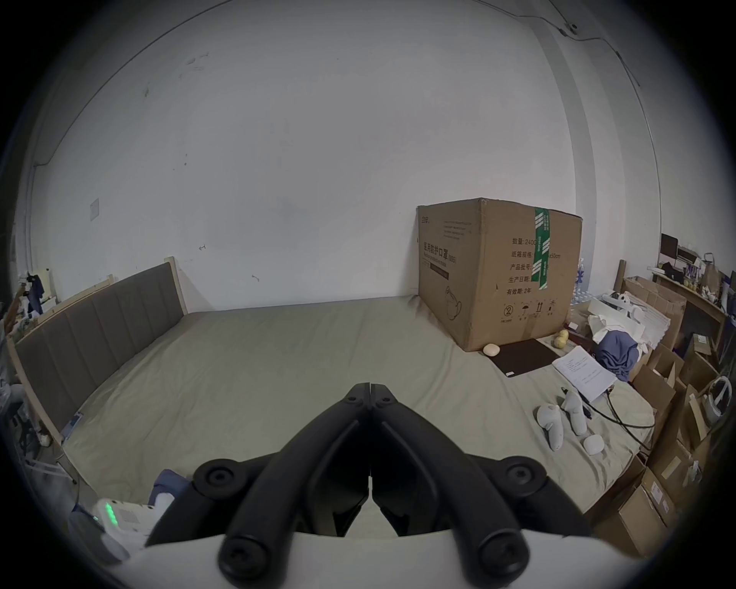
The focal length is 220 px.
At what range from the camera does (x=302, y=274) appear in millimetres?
1145

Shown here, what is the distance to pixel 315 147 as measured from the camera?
0.930 metres

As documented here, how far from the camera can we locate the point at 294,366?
2.116ft

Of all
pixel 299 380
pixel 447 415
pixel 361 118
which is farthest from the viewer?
pixel 361 118

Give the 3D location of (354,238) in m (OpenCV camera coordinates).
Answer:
(-0.071, -0.294, 1.111)

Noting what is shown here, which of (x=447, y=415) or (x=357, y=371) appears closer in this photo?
(x=447, y=415)

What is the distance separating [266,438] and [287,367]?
0.884 ft

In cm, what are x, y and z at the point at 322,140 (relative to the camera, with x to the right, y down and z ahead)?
(-23.3, -78.8, 92.2)

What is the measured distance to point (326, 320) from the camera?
0.957 m

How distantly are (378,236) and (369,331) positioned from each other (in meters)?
0.531

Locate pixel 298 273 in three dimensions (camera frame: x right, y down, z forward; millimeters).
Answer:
(-374, -119, 1142)

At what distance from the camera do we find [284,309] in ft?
3.626

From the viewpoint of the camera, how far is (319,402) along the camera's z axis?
1.643ft

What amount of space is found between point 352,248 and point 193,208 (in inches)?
38.90

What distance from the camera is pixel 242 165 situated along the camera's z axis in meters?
0.912

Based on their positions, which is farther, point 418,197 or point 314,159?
point 418,197

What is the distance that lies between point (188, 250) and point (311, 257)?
31.41 inches

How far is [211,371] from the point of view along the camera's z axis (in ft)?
1.928

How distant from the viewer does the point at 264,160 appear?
92.2 centimetres

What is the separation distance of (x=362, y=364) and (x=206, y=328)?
2.738 feet

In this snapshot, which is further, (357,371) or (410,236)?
(410,236)

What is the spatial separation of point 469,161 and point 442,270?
2.363 ft

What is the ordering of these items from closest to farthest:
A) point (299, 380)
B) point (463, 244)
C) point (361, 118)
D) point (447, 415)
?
1. point (447, 415)
2. point (299, 380)
3. point (463, 244)
4. point (361, 118)
